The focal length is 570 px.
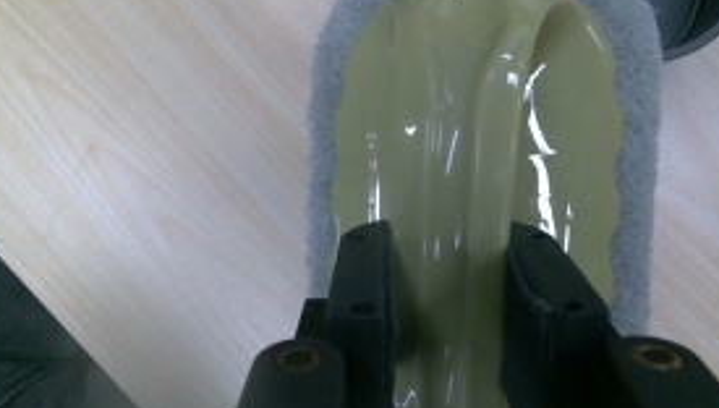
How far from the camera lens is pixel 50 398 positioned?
1.243 ft

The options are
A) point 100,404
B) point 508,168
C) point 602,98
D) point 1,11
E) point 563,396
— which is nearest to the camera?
point 563,396

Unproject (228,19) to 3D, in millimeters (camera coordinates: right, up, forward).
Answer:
(-51, 72, 229)

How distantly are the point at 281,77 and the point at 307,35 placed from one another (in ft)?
0.062

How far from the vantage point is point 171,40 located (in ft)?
0.771

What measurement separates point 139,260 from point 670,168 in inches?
8.53

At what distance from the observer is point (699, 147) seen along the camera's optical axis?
7.88 inches

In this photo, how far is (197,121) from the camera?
237 mm

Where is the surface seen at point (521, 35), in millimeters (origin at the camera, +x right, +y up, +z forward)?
(28, 29, 97)

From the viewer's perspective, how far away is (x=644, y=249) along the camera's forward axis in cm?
12.2

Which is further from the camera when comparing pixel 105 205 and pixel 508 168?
pixel 105 205

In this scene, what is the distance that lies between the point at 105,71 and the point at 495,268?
0.205m

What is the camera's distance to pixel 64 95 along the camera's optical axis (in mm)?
247

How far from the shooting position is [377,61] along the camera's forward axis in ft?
0.397

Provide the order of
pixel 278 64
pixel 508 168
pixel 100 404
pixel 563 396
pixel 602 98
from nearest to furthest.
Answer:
pixel 563 396
pixel 508 168
pixel 602 98
pixel 278 64
pixel 100 404

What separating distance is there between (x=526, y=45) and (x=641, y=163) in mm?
43

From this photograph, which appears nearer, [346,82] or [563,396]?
[563,396]

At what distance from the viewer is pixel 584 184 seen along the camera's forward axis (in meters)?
0.118

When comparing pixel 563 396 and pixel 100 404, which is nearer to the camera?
pixel 563 396

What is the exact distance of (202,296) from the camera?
0.805ft

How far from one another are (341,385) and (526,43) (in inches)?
2.58

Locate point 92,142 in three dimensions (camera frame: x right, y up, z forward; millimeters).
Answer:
(-112, 26, 247)

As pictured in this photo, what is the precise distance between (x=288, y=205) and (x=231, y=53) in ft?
0.209
